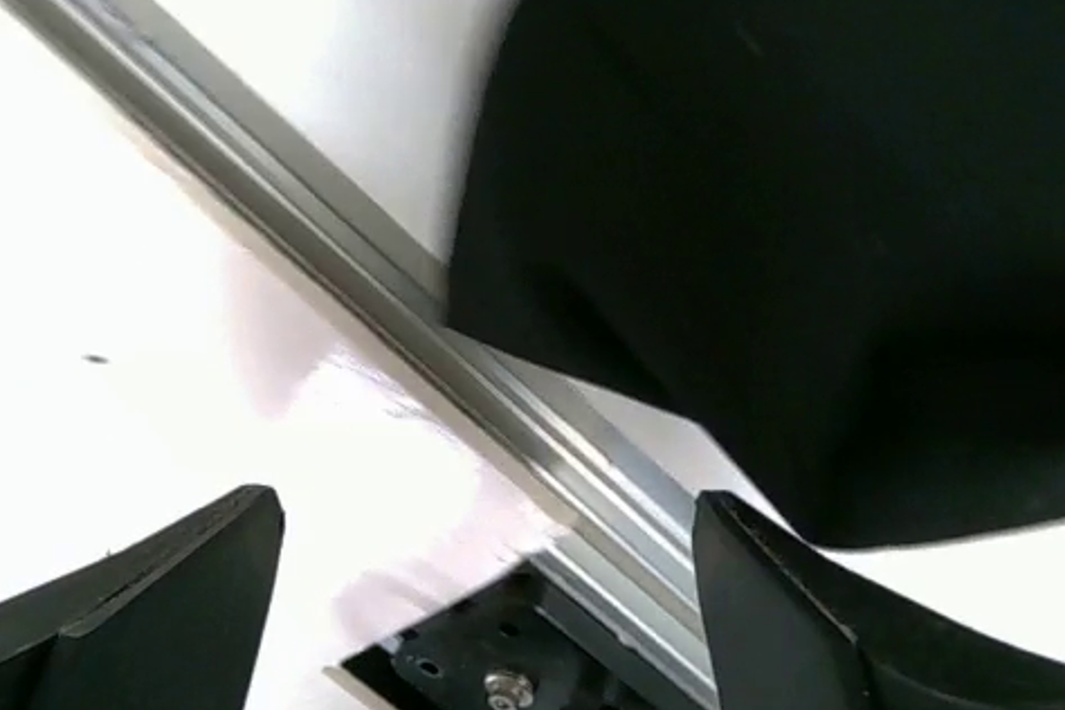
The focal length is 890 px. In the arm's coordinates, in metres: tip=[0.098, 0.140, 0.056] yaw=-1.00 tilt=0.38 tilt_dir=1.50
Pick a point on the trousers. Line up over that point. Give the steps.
Trousers: at (868, 198)
Spot straight below the gripper: (553, 365)
Offset right in the picture ≈ 0.052 m
Offset up in the picture ≈ 0.042 m
Picture right, in the arm's axes = (cos(yaw), sin(yaw)) = (cos(-1.00), sin(-1.00)) = (0.540, -0.841)
Picture up, in the arm's axes = (-sin(yaw), cos(yaw)) = (0.841, 0.540)
Move = offset right · picture right + offset up · picture up = 0.052 · (0.540, -0.841) + 0.042 · (0.841, 0.540) = (0.063, -0.021) m
Goal = tip + move = (0.098, 0.140) + (0.063, -0.021) = (0.161, 0.119) m
Distance to move = √(0.063² + (-0.021)²) = 0.066 m
Lined up before moving (within 0.02 m)? 0.066 ≥ 0.02, so no
